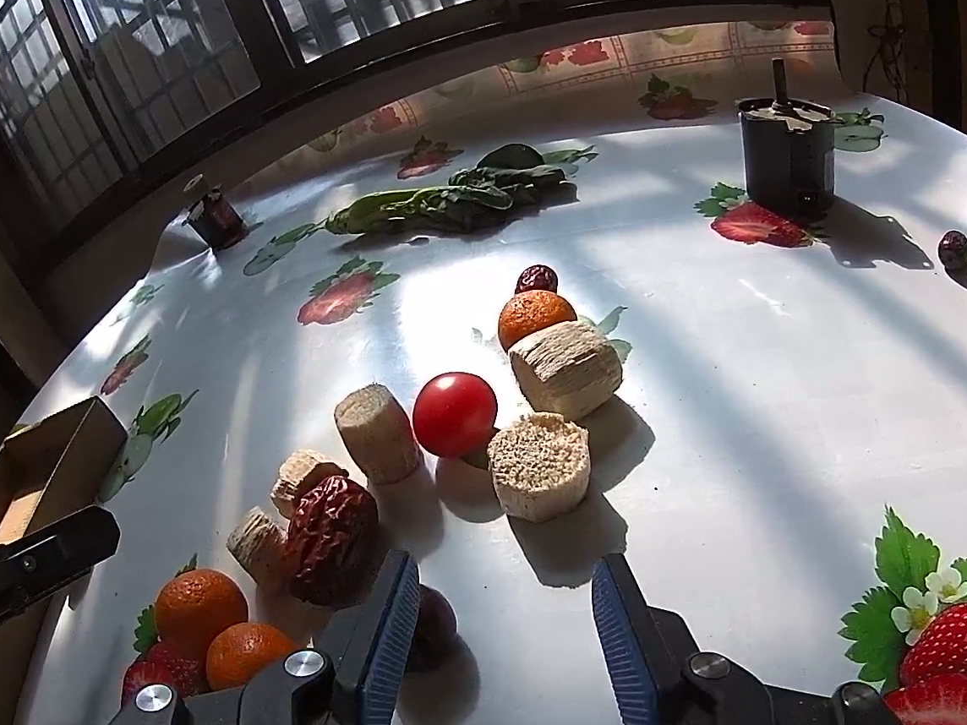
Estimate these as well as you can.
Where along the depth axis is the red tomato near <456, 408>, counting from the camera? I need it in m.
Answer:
It's roughly 0.180 metres from the lens.
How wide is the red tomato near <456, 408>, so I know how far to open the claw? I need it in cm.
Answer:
Just about 3.0 centimetres.
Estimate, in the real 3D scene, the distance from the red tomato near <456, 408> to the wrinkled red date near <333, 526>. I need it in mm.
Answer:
I'd say 58 millimetres.
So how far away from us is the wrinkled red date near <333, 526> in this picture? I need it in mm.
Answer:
159 millimetres or so.
